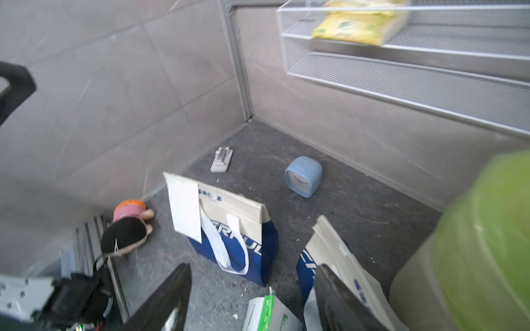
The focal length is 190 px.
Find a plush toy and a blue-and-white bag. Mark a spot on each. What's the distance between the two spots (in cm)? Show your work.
Plush toy: pixel (124, 236), depth ≈ 49.8 cm
Blue-and-white bag: pixel (227, 225), depth ≈ 33.7 cm
Gap across the image ≈ 31.0 cm
Depth gap = 49.8 − 33.7 = 16.1 cm
Total distance = √(gap across the image² + depth gap²) = √(31.0² + 16.1²) = 34.9 cm
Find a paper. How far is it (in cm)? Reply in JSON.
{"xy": [183, 190], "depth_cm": 32.8}
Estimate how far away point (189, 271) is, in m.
0.09
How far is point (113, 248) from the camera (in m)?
0.48
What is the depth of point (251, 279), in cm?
39.6
